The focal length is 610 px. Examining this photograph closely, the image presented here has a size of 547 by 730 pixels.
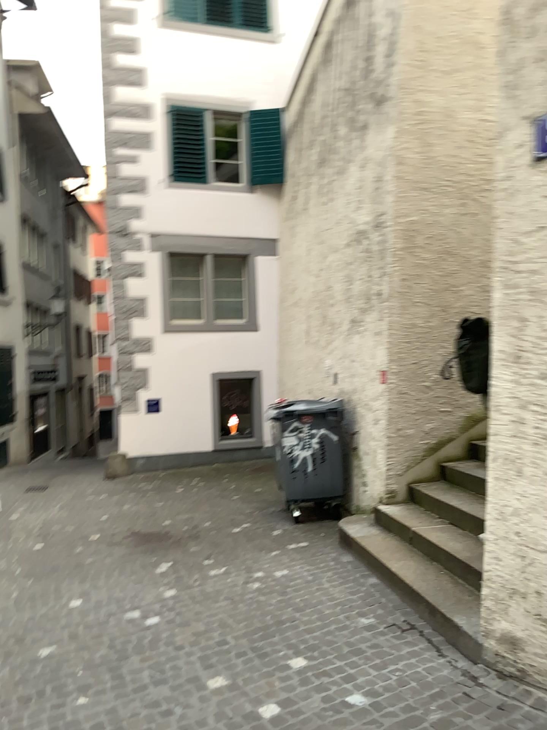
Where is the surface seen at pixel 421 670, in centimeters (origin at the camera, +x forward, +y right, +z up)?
(322, 78, -163)

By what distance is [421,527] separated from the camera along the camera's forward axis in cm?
489

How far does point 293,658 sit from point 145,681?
33.3 inches

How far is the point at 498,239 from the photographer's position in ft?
10.3

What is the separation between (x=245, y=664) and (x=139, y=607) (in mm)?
1289

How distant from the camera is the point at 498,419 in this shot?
315 centimetres

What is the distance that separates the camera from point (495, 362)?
3.14 metres

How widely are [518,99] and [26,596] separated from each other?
497 centimetres

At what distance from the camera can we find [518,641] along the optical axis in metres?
2.97

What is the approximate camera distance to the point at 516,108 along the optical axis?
3.11 meters

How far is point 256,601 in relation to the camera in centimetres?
436

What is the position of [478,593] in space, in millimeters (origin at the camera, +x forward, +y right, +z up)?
(3756, 1265, -1427)

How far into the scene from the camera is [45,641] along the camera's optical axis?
4.05 metres

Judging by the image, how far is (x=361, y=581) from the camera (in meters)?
4.58

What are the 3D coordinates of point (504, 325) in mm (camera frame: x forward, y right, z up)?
(3115, 1181, 194)
